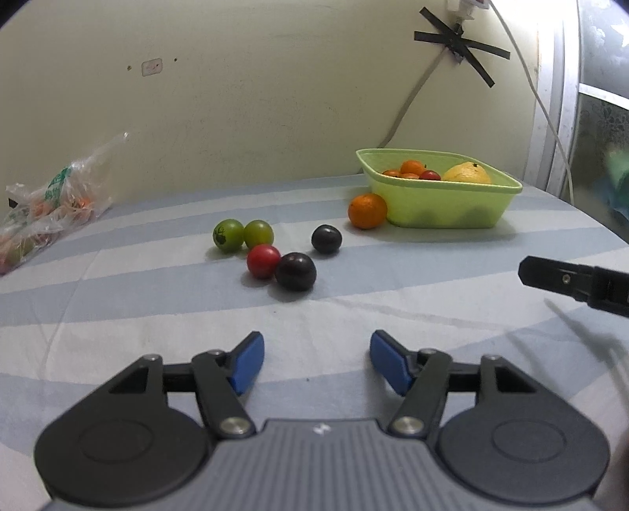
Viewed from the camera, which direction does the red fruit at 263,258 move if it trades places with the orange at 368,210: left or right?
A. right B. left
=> A
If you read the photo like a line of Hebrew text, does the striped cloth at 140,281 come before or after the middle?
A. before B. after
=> B
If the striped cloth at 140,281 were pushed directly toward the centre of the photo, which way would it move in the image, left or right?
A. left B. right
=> B
